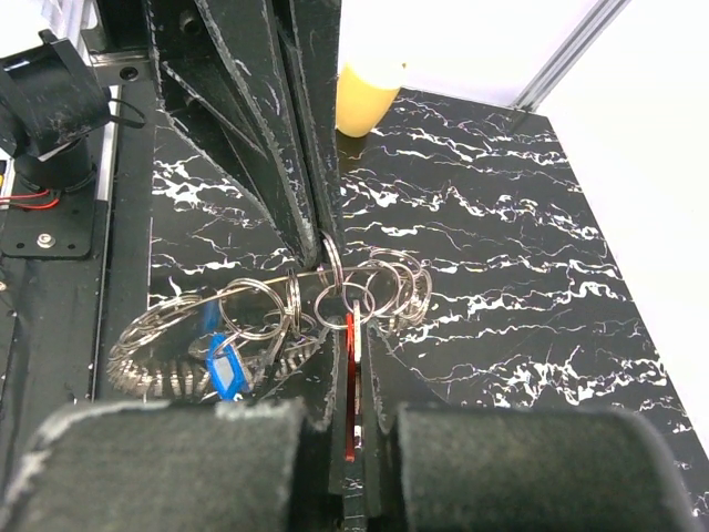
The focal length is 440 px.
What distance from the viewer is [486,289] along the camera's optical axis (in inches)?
23.06

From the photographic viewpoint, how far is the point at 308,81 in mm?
125

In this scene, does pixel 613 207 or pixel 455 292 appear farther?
pixel 613 207

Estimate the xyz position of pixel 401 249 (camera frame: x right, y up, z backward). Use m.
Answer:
(0.055, 0.027, -0.564)

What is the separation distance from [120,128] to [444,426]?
57.4cm

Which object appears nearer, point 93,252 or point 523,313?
point 93,252

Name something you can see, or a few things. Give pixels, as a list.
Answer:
- blue key [226,366]
- red key [351,378]

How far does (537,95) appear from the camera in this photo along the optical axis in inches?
33.53

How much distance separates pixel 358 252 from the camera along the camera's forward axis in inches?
21.19

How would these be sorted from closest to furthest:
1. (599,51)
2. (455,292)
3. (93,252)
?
1. (93,252)
2. (455,292)
3. (599,51)

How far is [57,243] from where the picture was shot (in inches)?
16.11

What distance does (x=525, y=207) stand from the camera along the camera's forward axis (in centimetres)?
69.7

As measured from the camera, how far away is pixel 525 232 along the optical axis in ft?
2.20

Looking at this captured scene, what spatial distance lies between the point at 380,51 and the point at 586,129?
1.413ft

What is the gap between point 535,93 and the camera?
85.0 cm

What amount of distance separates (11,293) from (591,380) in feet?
2.17

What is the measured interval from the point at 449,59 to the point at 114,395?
28.69 inches

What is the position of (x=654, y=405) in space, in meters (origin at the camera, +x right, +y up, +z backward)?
(0.412, -0.187, -0.598)
